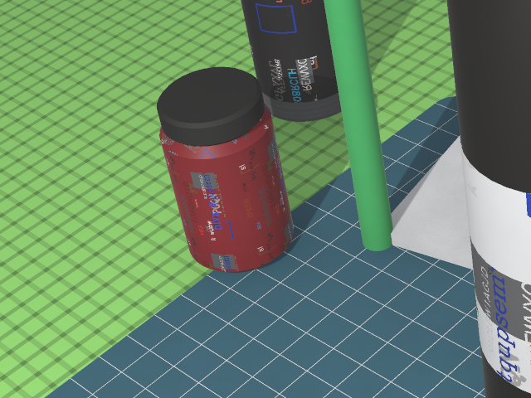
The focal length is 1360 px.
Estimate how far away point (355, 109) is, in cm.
69.8
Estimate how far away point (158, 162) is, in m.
0.862
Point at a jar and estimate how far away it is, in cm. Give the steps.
Position in the image: (225, 169)
Edge pixels: (201, 70), (251, 269)
Size in pixels = √((251 − 201)² + (269 − 70)²) = 205 px
Real size ≈ 11.4 cm
Distance from the camera = focal length × real size ÷ size in pixels = 1360 × 11.4 ÷ 205 = 75.6 cm
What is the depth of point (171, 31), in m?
0.990
